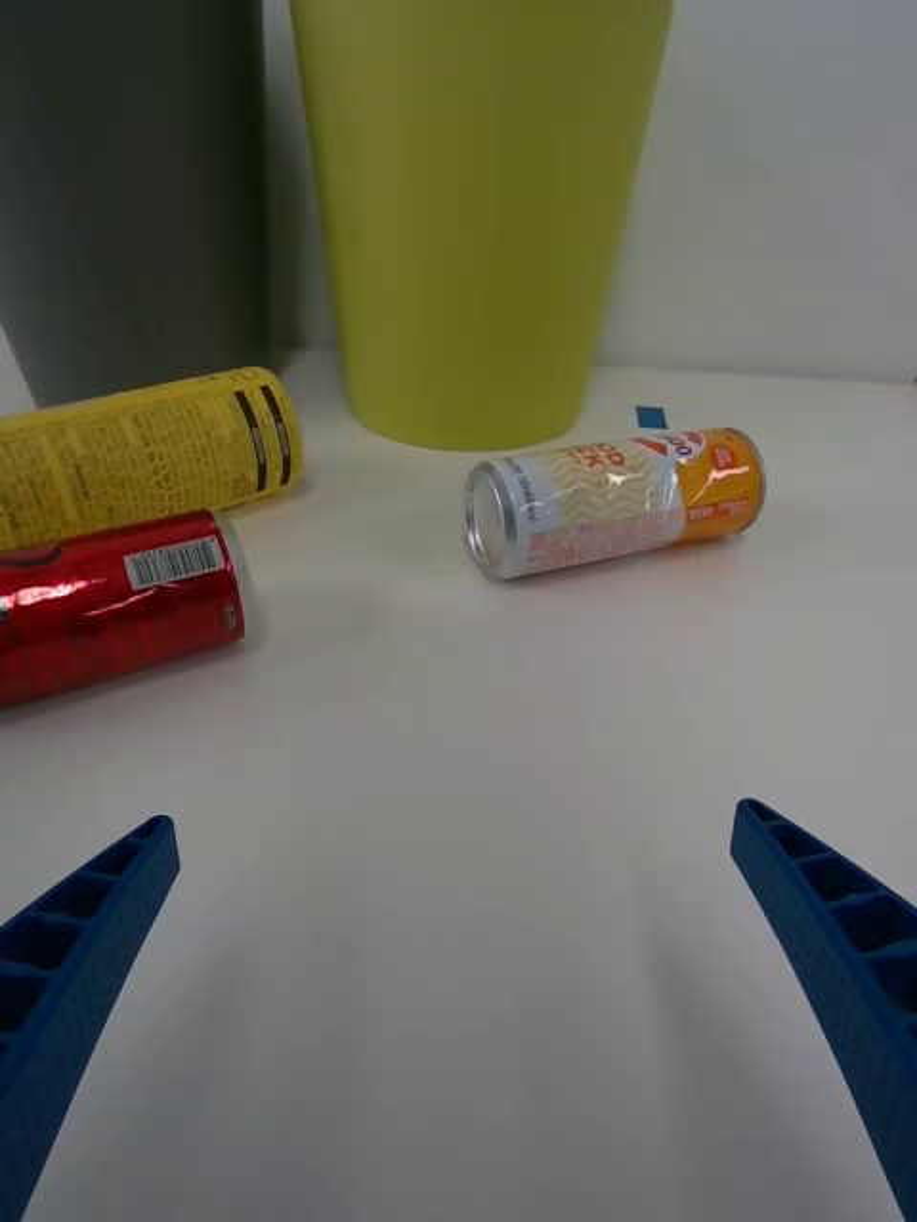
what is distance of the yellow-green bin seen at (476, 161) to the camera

34 centimetres

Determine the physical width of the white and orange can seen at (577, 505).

5 centimetres

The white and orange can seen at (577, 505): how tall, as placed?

5 centimetres

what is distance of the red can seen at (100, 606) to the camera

25 centimetres

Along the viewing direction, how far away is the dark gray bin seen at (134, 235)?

38 centimetres

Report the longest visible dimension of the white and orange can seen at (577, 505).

14 centimetres

